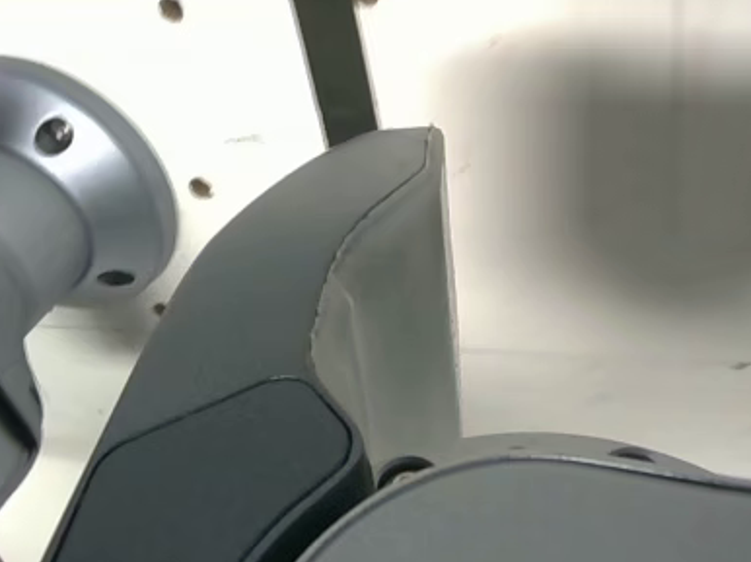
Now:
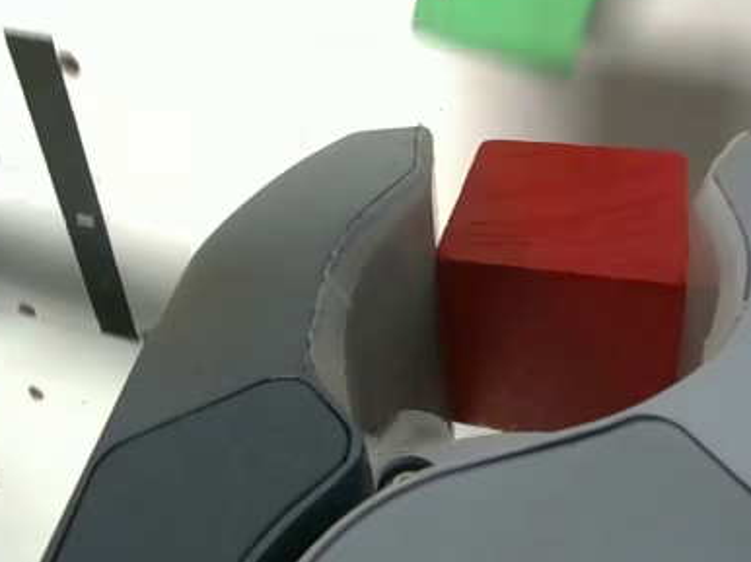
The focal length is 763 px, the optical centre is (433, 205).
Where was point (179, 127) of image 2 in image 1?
[506, 43]
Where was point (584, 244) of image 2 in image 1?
out of view
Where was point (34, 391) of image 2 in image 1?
hidden
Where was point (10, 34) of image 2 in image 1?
out of view
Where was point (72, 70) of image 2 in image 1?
out of view
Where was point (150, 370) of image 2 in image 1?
on the gripper
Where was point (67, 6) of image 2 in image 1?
out of view
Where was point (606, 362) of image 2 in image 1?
out of view
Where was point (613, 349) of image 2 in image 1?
out of view
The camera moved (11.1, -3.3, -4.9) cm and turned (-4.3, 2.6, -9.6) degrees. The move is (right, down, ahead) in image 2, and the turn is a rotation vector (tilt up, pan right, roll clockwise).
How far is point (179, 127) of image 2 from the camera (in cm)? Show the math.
Match in image 1: (506, 43)
Lens distortion: small
Corrected for the turn = (506, 43) rotated by (4.3, -2.6, 9.6) degrees = (504, -5)
Disparity in x = 504 - 179 = 325 px
Pixels from centre = 504 - 433 = 71 px
Depth = (focal length · move right - pixels from centre · move ahead) / disparity = (763 · 11.1 - 71 · (-4.9)) / 325 = (8469.3 - (-347.9)) / 325 = 8817.2 / 325 = 27.1 cm
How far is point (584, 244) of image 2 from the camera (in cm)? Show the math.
Match in image 1: out of view, so can't triangulate
Estimated depth ≈ 11.8 cm
